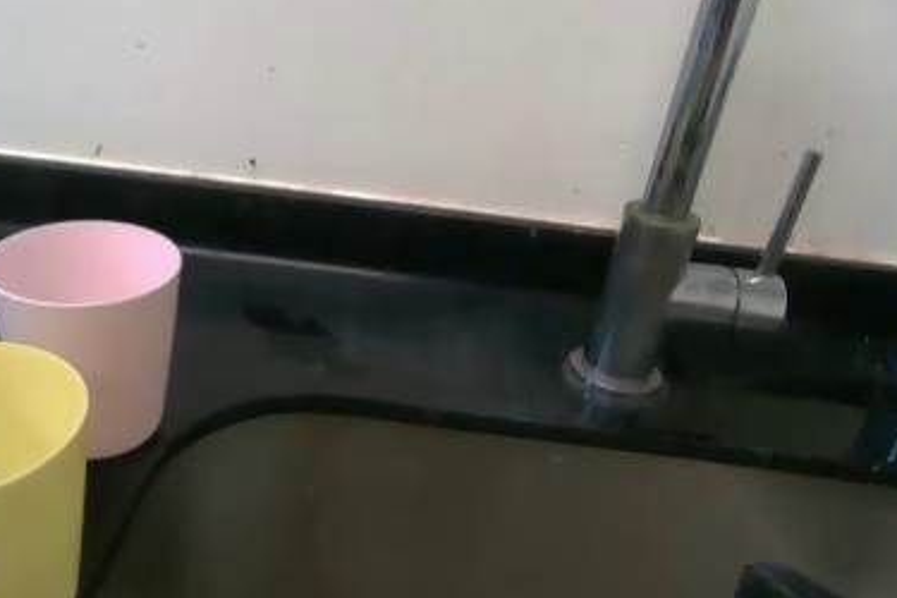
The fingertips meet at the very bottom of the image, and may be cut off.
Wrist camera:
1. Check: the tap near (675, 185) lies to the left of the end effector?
No.
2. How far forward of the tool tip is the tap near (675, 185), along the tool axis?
Still 293 mm.
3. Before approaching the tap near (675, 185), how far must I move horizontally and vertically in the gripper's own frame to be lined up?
The gripper should go 152 mm to the right and 48 mm down.
